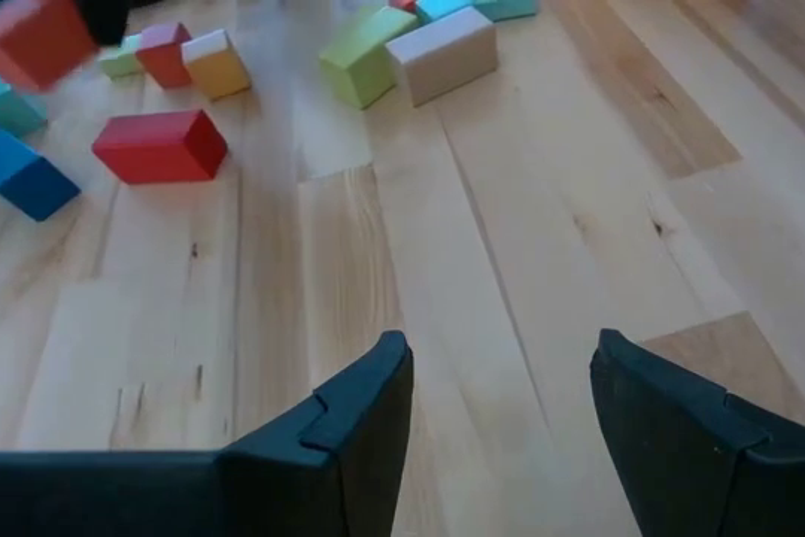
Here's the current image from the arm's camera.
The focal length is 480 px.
Operator: Reading the objects left to right like words in a sentence, does the red block at (x=158, y=148) come before or after the teal block at (x=9, y=111)?
Robot: After.
Operator: Trimming a strip off just one side edge, which side, right or left, would you crop to cut out the beige block at (x=443, y=54) but keep the red block at (x=158, y=148)?
Robot: Right.
Operator: With columns numbered from the right edge, is the column shift that would bring the teal block at (x=9, y=111) to the centre positive or negative?
Robot: Negative.
Operator: Is the list [the blue block at (x=20, y=173), the beige block at (x=443, y=54)] already sorted by image x from smallest to largest, with x growing rightward?
Robot: Yes.
